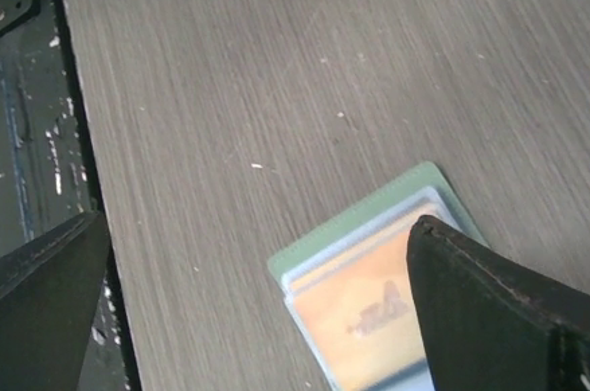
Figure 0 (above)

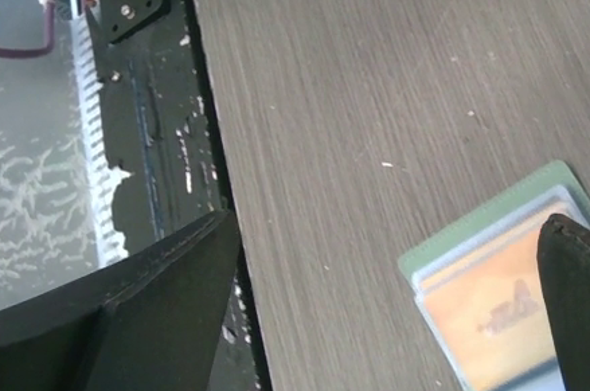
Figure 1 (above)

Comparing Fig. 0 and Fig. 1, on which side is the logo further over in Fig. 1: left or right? right
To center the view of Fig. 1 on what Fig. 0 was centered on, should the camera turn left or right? right
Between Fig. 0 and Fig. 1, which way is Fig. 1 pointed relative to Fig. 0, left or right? left
